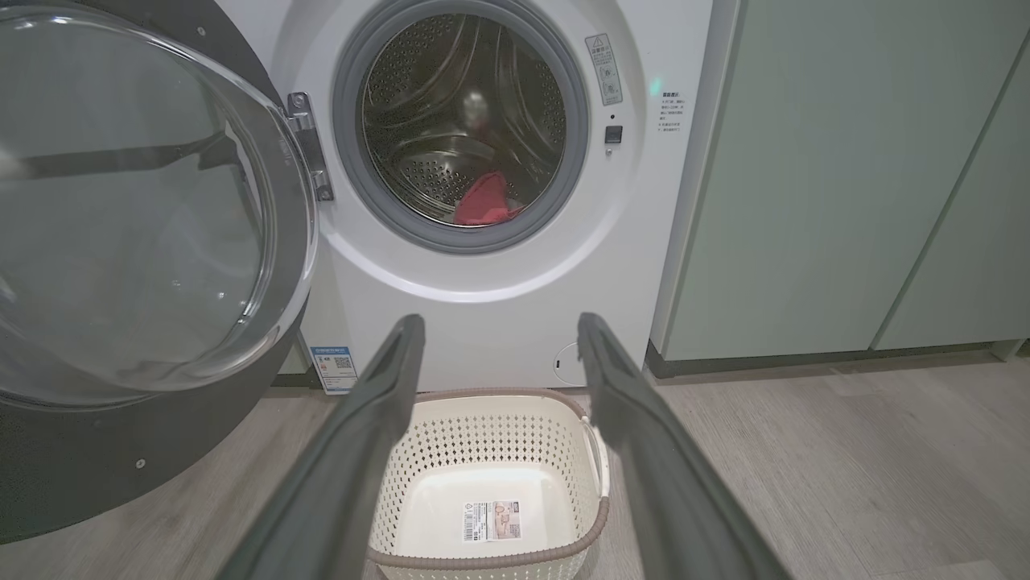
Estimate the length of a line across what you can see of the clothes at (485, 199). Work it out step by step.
Physical size ≈ 9.3 cm
Endpoints: (458, 205), (506, 195)
Apparent size = √((506 − 458)² + (205 − 195)²) = 49 px
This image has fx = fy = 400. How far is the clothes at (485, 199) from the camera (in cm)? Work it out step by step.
Distance from the camera = focal length × physical size / apparent size = 400 × 9.3 / 49 = 75.9 cm
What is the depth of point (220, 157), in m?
0.36
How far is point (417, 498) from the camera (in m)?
0.59
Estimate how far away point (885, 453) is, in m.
0.63
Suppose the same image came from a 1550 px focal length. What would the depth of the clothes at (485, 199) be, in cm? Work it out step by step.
Distance from the camera = focal length × physical size / apparent size = 1550 × 9.3 / 49 = 294.2 cm
